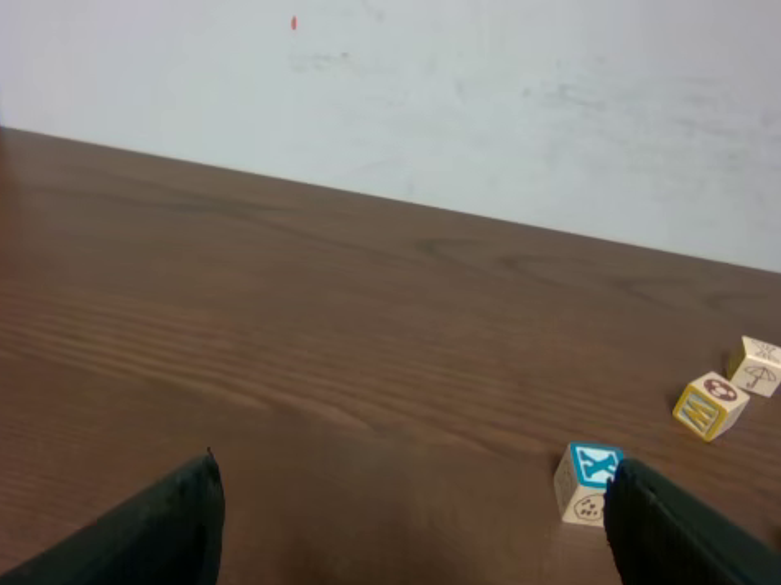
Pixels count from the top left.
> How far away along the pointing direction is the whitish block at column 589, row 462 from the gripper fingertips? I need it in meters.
0.144 meters
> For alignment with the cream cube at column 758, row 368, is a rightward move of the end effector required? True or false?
true
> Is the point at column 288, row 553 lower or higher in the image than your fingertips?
lower
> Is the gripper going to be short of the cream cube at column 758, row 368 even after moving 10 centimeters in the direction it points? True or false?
true
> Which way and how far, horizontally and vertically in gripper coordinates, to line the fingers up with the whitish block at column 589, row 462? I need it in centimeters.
9.2 centimeters to the right and 13.1 centimeters down
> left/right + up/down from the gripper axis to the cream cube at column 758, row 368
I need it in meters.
0.254 meters to the right and 0.149 meters down
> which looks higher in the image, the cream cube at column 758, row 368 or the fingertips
the cream cube at column 758, row 368
